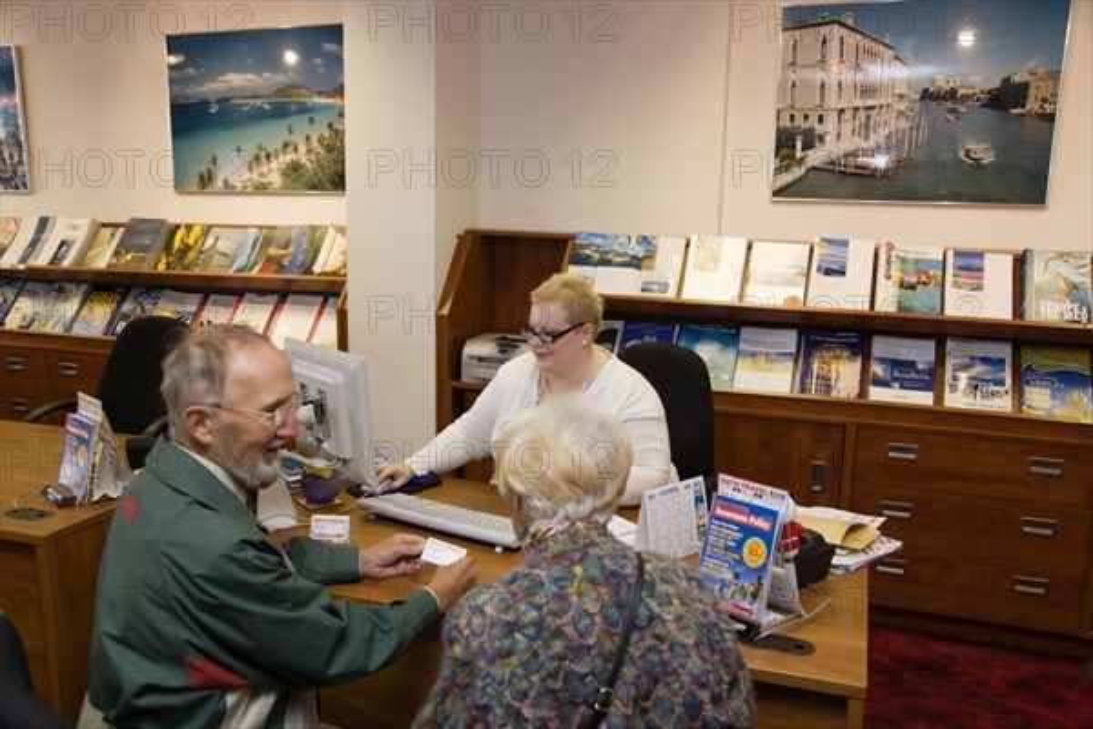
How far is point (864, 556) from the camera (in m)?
2.061
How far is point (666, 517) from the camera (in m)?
1.944
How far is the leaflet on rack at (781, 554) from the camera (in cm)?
170.5
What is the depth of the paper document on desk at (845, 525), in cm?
215.0
